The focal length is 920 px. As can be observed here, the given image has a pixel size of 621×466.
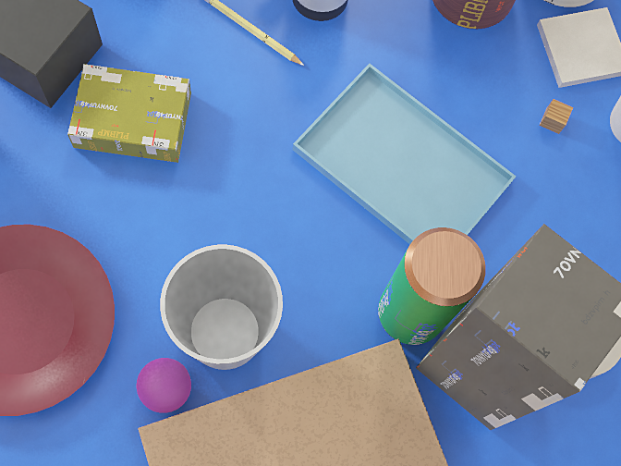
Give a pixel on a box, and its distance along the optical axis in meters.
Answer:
(531, 332), 0.515 meters

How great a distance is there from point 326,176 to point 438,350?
0.188 m

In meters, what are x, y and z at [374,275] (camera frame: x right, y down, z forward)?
(0.051, 0.033, 0.726)

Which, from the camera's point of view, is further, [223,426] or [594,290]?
[223,426]

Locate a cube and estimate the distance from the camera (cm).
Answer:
(555, 116), 76.0 cm

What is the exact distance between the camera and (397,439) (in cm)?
66.1

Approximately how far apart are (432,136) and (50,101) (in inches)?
12.41

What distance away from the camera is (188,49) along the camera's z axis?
778 millimetres

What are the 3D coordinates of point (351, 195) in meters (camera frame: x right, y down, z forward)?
(0.033, -0.030, 0.741)

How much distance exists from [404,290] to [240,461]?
171 mm

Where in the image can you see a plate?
[15,320]

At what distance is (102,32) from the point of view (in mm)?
777

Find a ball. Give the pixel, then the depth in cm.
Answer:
(164, 385), 64.9 cm

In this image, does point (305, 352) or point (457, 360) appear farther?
point (305, 352)

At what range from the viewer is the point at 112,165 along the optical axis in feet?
2.429

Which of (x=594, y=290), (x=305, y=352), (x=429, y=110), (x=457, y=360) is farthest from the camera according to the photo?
(x=429, y=110)

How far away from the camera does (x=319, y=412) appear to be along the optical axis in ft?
2.174

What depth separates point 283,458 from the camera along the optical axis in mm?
651

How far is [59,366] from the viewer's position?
0.679 metres

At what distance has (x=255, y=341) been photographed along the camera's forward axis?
27.51 inches

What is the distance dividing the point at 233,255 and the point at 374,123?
0.654ft
